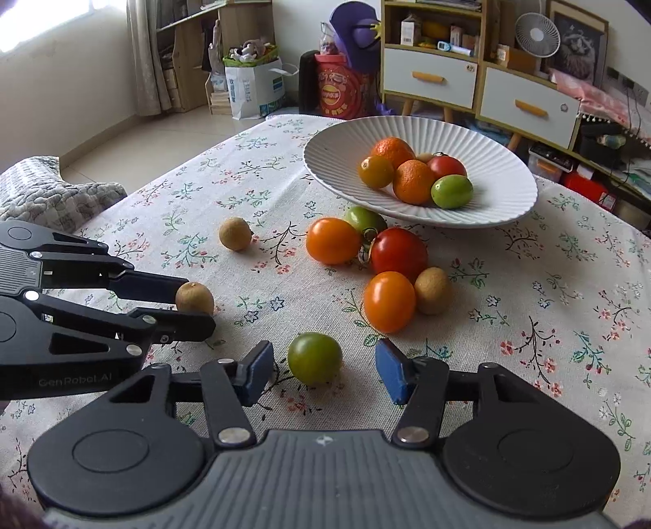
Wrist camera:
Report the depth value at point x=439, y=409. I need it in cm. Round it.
approximately 6 cm
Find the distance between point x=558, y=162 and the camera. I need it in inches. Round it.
approximately 31 in
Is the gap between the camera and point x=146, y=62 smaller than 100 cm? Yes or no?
no
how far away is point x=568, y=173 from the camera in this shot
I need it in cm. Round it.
approximately 80 cm
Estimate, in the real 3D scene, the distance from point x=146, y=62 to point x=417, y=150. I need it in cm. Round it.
approximately 214 cm
